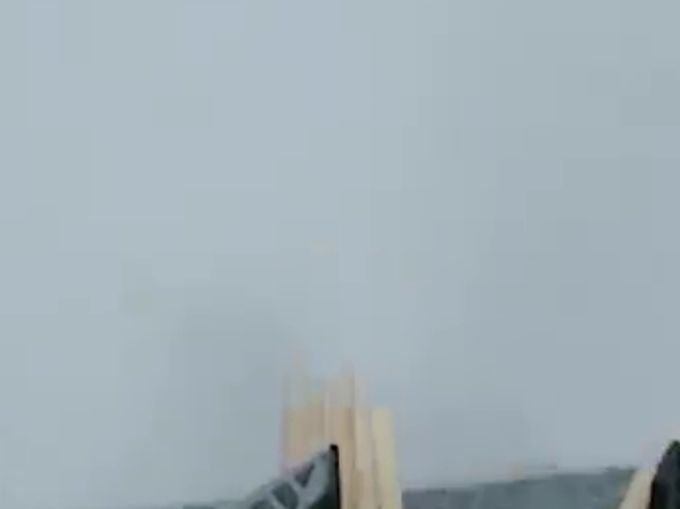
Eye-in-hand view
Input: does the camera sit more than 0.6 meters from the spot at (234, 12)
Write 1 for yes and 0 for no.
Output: 0
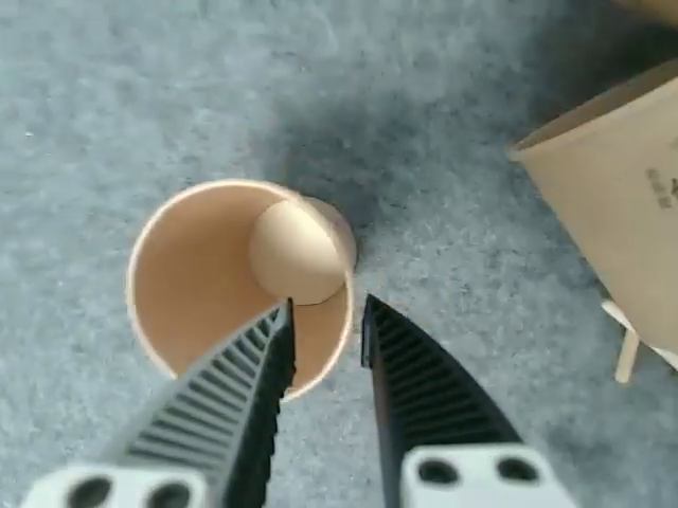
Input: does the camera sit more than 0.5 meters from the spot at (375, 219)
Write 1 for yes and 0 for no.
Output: 0
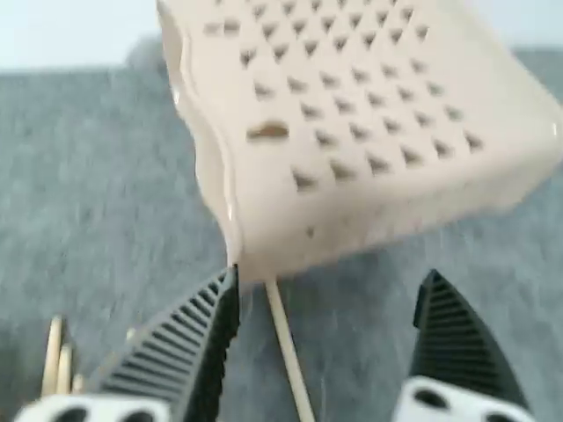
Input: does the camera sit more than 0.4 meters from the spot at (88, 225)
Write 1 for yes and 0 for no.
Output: 0
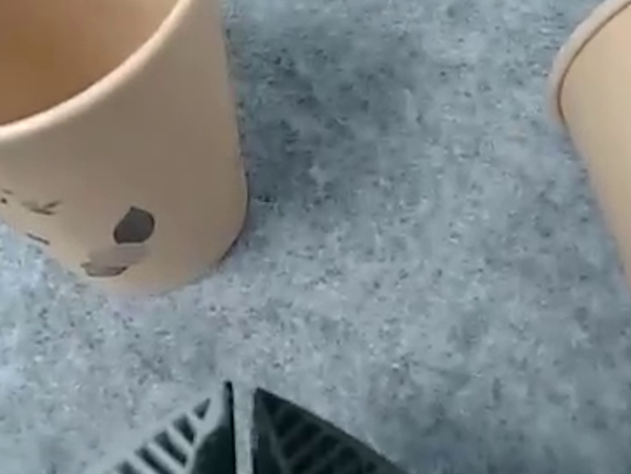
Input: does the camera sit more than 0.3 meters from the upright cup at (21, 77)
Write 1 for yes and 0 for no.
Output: 0
